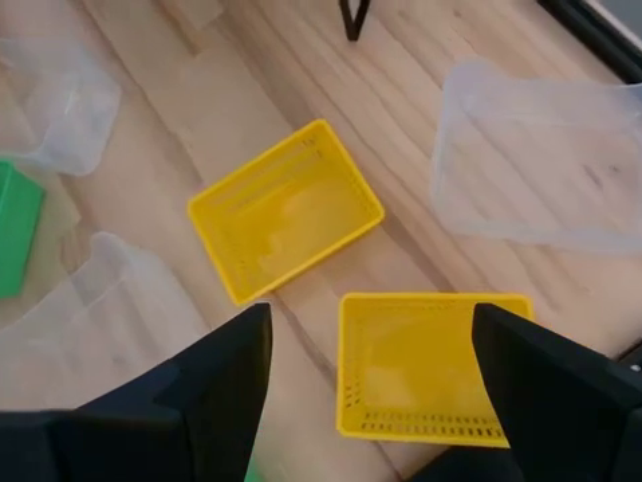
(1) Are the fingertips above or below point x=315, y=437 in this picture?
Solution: above
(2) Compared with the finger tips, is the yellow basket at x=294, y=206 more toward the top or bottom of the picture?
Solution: top
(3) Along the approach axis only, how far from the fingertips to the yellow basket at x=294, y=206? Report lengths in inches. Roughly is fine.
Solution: 13
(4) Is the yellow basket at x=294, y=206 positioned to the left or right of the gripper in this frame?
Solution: left
